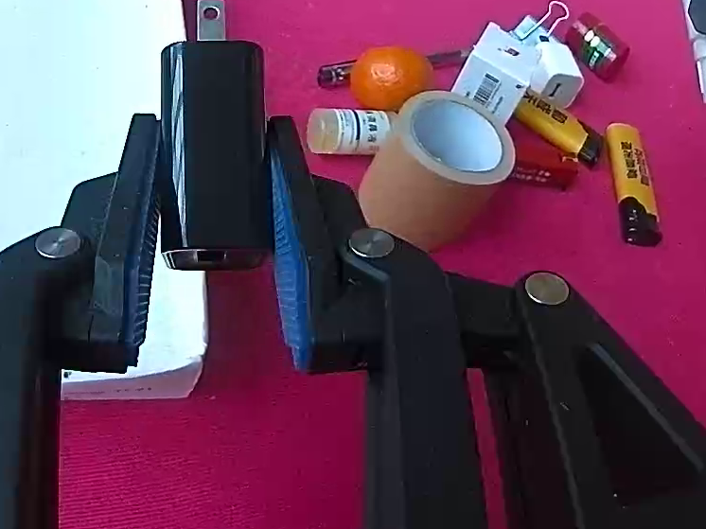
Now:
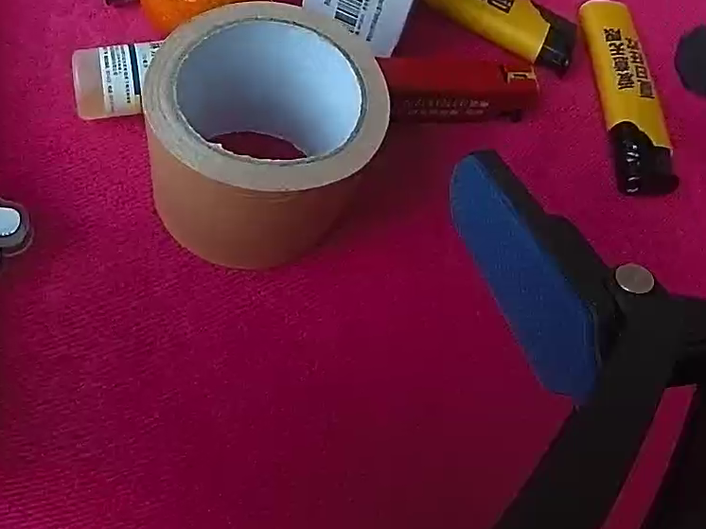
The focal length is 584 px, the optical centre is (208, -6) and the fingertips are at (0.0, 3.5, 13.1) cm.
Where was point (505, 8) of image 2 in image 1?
[561, 121]
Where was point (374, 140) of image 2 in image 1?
[507, 170]
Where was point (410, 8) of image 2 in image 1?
[512, 112]
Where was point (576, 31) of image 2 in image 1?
[603, 142]
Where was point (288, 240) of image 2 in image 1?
[449, 229]
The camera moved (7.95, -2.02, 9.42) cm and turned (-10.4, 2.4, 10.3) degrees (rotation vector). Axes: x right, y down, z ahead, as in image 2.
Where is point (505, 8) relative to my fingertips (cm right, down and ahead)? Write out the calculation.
Match in image 1: (561, 121)
Lens distortion: too large to triangulate
Depth ≈ 18.3 cm
Right of the camera ≈ 10.3 cm
Down from the camera ≈ 0.5 cm
Offset = (right, down, depth) − fingertips = (10.3, 0.5, 18.3) − (0.0, 3.5, 13.1) = (10.3, -3.0, 5.2) cm
Between the fingers? no
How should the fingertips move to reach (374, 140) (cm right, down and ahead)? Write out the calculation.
Match in image 1: (507, 170)
Lens distortion: too large to triangulate
Depth ≈ 11.1 cm
Right of the camera ≈ 3.3 cm
Down from the camera ≈ 2.9 cm
Offset = (right, down, depth) − fingertips = (3.3, 2.9, 11.1) − (0.0, 3.5, 13.1) = (3.3, -0.6, -2.0) cm
Between the fingers? maybe
